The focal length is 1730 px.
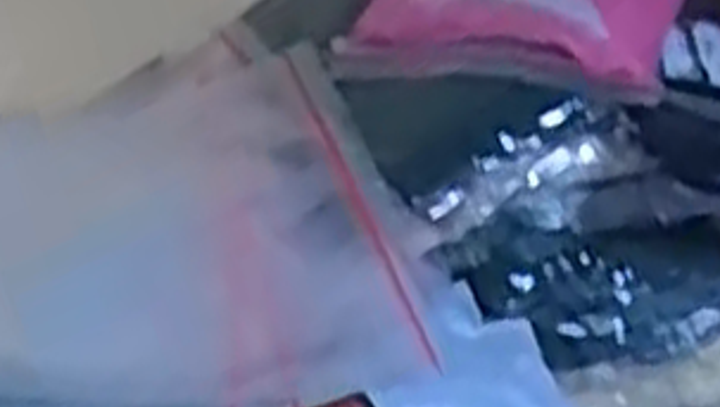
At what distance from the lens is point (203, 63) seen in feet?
3.671

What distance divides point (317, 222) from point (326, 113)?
94mm

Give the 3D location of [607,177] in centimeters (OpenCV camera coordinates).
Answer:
(14.6, -1.5, 102.6)

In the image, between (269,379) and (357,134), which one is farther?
(357,134)

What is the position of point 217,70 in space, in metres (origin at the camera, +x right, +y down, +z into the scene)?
(-0.091, -0.085, 1.099)

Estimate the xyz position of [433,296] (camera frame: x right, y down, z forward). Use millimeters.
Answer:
(41, 51, 962)

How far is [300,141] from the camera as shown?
39.92 inches

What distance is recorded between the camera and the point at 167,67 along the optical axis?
1.133m

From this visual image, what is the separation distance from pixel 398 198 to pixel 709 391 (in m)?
0.253

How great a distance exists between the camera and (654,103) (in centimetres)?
99.9

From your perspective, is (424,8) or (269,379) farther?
(424,8)

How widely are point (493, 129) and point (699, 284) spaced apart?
17.0cm

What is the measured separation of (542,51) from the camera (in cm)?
100.9

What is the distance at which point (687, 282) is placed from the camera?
3.443 feet

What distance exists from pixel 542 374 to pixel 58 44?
726 mm

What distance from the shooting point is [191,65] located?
1.120 meters

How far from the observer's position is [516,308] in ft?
3.273

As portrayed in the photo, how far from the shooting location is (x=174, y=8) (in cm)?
162.5

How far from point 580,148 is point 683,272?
0.332 feet

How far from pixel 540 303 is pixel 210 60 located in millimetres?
273

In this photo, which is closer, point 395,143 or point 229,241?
point 229,241
